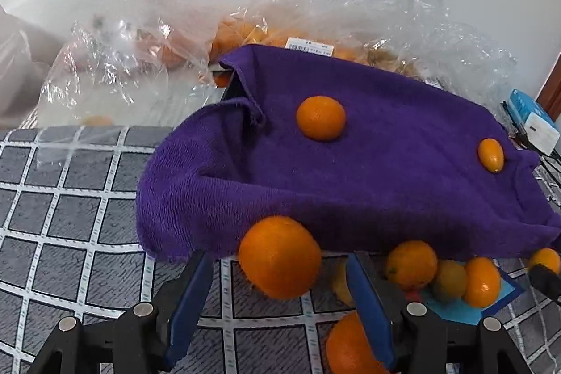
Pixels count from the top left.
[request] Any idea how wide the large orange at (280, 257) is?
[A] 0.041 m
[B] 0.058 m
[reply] A
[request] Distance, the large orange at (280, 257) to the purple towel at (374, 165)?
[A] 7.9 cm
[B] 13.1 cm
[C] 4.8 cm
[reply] B
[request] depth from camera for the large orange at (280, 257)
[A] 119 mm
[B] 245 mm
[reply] A
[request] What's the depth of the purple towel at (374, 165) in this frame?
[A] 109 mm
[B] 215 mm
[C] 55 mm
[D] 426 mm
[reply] B
